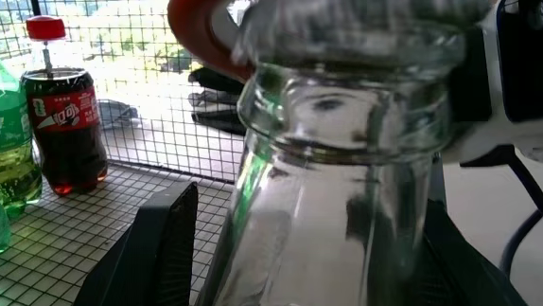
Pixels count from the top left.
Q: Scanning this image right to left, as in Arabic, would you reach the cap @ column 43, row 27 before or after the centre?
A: after
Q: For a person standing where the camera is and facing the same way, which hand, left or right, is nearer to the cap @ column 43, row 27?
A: left
